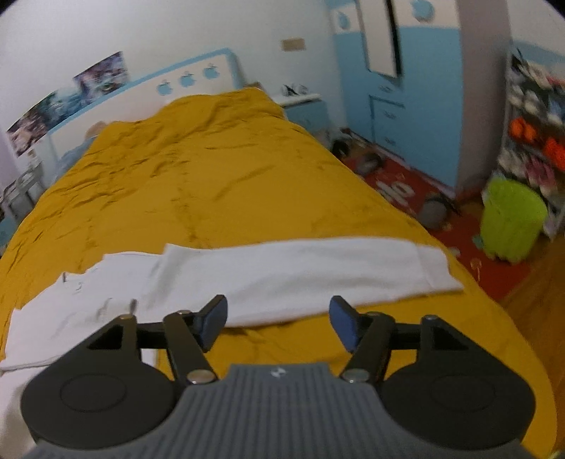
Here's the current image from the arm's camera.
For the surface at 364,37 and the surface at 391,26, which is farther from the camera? The surface at 364,37
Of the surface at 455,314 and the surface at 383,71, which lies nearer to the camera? The surface at 455,314
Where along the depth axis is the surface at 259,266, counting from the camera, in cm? 38.7 centimeters
